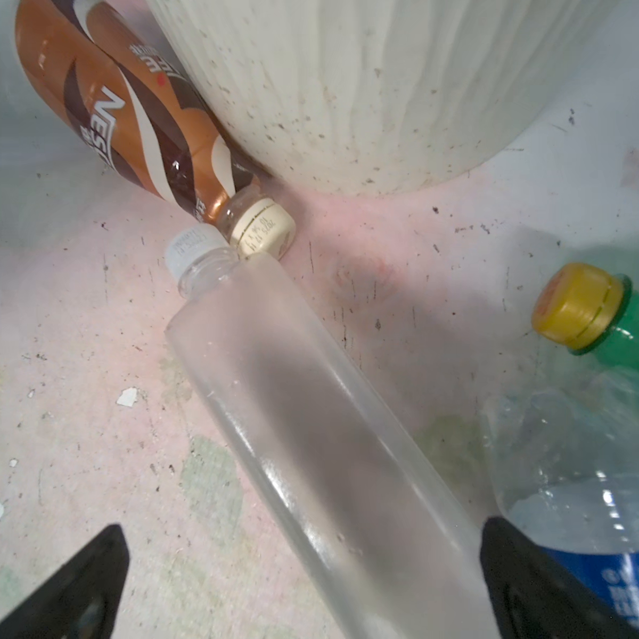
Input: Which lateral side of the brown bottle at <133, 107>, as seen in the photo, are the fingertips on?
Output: right
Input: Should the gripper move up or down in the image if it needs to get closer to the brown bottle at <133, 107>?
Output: up
